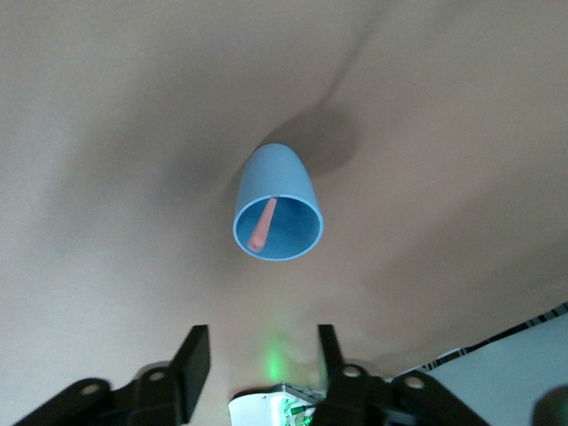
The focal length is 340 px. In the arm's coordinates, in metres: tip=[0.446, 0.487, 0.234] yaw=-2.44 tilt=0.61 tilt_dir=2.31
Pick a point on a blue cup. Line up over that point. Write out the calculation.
Blue cup: at (275, 173)
Where the gripper would land: (266, 117)
Error right in the image ≈ 0.007 m
Error up in the image ≈ -0.016 m
Image right, in the arm's axes = (cos(yaw), sin(yaw)) = (cos(-2.44), sin(-2.44)) = (-0.764, -0.645)
Image up, in the arm's axes = (-sin(yaw), cos(yaw)) = (0.645, -0.764)
Move = error right * image right + error up * image up = 0.007 * (-0.764, -0.645) + (-0.016) * (0.645, -0.764) = (-0.016, 0.008) m
Target = tip + move = (0.446, 0.487) + (-0.016, 0.008) = (0.430, 0.495) m
Distance to move = sqrt((-0.016)^2 + 0.008^2) = 0.018 m
Lined up before the move (within 0.02 m)? 0.018 < 0.02, so yes
